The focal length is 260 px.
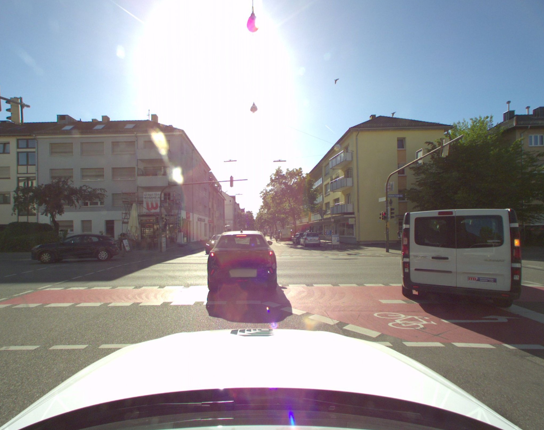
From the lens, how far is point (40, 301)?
5.52 metres

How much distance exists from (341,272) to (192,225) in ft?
84.3

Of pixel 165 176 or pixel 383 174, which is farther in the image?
pixel 383 174

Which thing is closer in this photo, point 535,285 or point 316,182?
point 535,285

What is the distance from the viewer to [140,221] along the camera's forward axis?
2510 centimetres

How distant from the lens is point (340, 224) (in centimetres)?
3391

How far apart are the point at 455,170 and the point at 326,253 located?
13457 millimetres

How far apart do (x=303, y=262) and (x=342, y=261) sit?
1.84 m

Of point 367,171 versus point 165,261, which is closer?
point 165,261

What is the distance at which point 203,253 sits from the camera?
19734mm

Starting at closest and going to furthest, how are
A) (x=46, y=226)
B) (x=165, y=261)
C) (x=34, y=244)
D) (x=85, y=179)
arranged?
(x=165, y=261) < (x=34, y=244) < (x=46, y=226) < (x=85, y=179)

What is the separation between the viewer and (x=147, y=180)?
2581 cm

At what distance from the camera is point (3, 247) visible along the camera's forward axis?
61.8 feet

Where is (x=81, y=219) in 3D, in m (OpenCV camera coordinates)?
(-20.71, 0.42, 26.25)

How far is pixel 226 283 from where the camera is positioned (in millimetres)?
7268

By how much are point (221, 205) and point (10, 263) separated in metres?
48.1

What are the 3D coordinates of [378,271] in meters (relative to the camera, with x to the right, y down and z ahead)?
(3.76, 2.01, 9.58)

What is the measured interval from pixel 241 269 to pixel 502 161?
22.0 metres

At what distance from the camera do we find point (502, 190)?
21.0m

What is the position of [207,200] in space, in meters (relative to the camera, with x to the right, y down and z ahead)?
(-10.83, -2.27, 41.93)

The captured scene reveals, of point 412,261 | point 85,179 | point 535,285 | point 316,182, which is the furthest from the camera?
point 316,182

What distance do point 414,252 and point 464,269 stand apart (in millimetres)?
831

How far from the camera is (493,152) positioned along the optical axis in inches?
774
